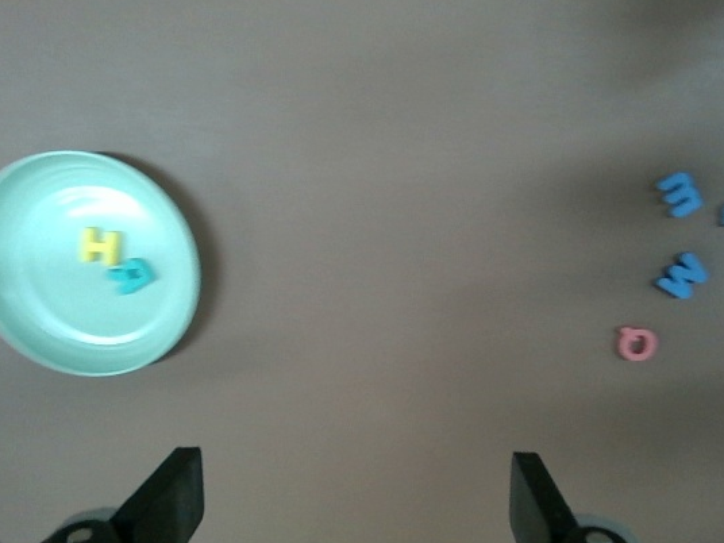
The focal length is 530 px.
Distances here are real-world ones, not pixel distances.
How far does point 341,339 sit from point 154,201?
0.668 ft

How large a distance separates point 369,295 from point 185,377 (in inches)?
7.65

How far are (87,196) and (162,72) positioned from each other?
0.13 m

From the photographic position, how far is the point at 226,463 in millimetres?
525

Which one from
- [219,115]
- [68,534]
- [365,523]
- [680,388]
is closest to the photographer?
[68,534]

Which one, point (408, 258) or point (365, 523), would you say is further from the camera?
point (365, 523)

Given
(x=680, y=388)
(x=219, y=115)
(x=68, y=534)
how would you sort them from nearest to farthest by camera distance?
1. (x=68, y=534)
2. (x=219, y=115)
3. (x=680, y=388)

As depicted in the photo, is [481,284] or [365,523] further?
[365,523]

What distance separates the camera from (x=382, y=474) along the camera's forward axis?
0.52m

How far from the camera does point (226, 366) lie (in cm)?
50.2

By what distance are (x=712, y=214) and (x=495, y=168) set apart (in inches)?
7.93

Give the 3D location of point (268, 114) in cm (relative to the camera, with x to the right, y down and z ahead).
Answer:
(-7.9, -13.3, 45.1)

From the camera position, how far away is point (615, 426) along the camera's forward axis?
0.50 m

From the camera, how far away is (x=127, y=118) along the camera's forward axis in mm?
458

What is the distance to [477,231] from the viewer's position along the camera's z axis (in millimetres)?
463

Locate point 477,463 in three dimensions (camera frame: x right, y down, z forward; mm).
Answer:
(115, 192, 511)

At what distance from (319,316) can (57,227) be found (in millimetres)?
245

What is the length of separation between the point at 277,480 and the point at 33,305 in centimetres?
28.2

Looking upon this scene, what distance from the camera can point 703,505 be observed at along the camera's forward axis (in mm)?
510

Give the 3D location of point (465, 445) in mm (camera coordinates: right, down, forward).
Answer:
(102, 171, 507)

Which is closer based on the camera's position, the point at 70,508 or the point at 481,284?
the point at 481,284

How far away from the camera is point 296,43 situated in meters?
0.44

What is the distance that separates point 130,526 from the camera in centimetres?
11.6
